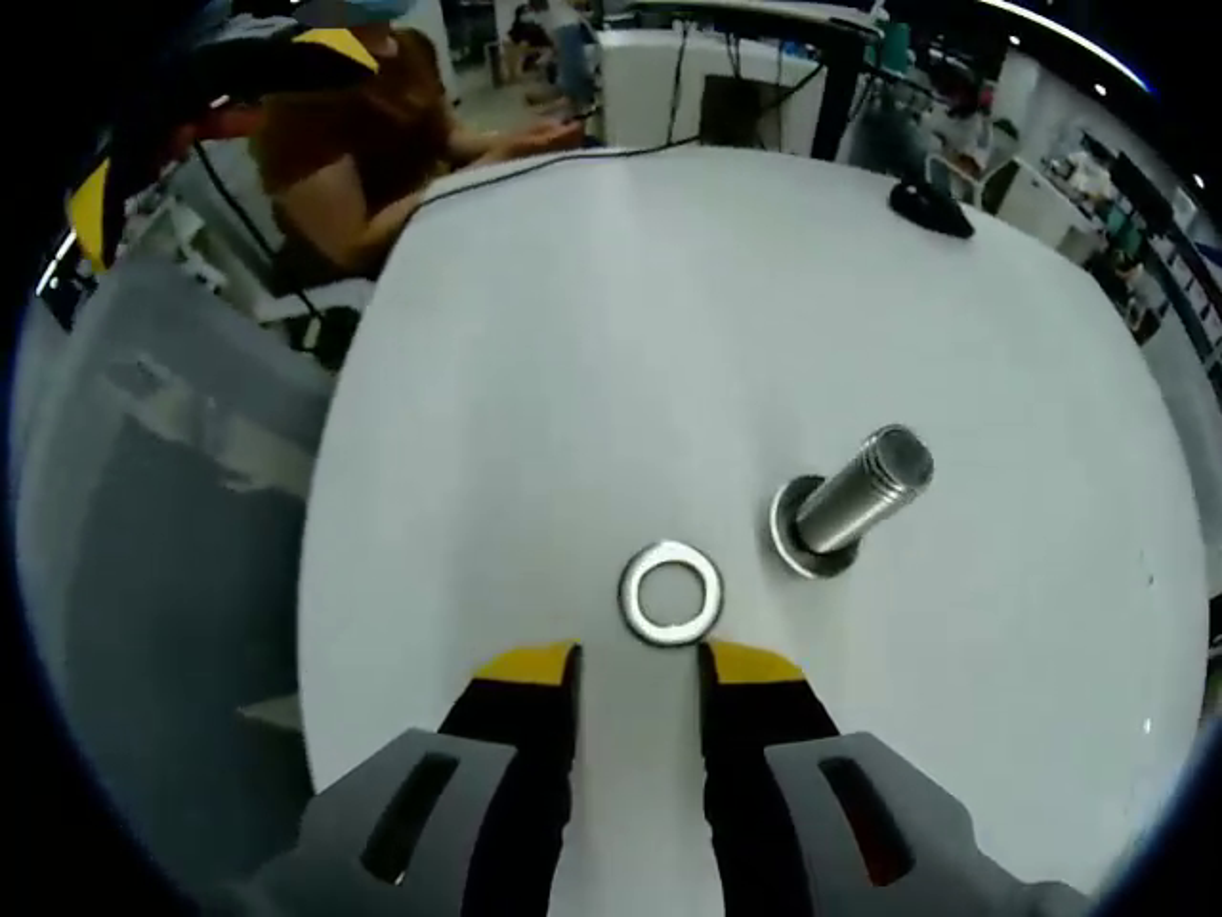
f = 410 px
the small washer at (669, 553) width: 0.035 m
